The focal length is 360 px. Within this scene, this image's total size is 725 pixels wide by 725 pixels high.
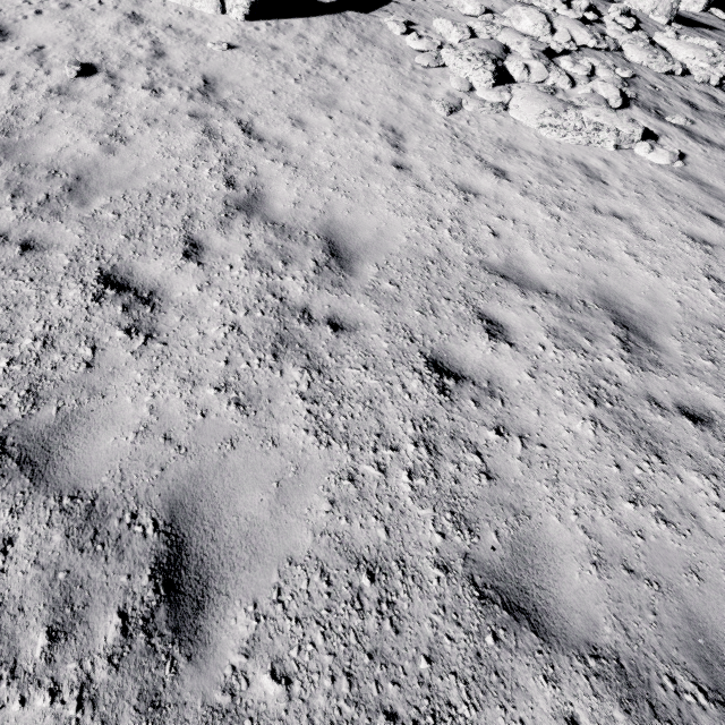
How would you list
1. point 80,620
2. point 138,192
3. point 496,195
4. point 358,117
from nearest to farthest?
1. point 80,620
2. point 138,192
3. point 496,195
4. point 358,117

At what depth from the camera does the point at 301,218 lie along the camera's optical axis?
18.5ft

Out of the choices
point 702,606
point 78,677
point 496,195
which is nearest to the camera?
point 78,677

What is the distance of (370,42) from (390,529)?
1276 cm

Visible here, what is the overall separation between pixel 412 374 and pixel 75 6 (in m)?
13.7

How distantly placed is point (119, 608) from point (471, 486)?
2865 millimetres

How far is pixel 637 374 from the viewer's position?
4367 mm

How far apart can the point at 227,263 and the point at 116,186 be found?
2605 millimetres

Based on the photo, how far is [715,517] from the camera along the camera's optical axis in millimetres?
3352

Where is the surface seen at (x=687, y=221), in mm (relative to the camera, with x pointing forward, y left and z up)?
(6645, -5949, 2585)

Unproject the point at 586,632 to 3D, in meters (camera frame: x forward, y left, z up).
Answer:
(2.68, -1.65, -2.00)

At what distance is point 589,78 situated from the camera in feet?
34.8

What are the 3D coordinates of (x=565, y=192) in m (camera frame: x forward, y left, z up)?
(6.89, -3.87, 3.24)

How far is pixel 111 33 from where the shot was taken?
889cm

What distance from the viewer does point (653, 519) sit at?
3289mm

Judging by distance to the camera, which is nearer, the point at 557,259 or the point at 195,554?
the point at 195,554

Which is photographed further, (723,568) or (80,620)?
(723,568)

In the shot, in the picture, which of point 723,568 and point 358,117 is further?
point 358,117

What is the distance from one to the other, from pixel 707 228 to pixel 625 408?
513cm

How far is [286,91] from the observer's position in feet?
26.6

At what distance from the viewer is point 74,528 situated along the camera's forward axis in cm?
278

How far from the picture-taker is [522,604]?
2.76m

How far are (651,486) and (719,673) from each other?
1383 millimetres
